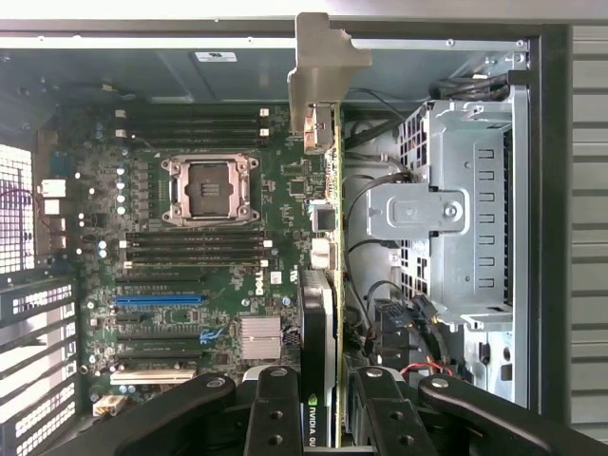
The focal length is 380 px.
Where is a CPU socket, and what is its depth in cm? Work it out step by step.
Location: (210, 190)
Edge pixels: (170, 190), (249, 189)
Apparent size = √((249 − 170)² + (190 − 189)²) = 79 px
True size ≈ 8.3 cm
Distance from the camera = focal length × true size ÷ apparent size = 380 × 8.3 ÷ 79 = 39.9 cm
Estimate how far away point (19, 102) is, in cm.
30.6
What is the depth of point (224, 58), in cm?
28.9
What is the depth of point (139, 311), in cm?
39.7
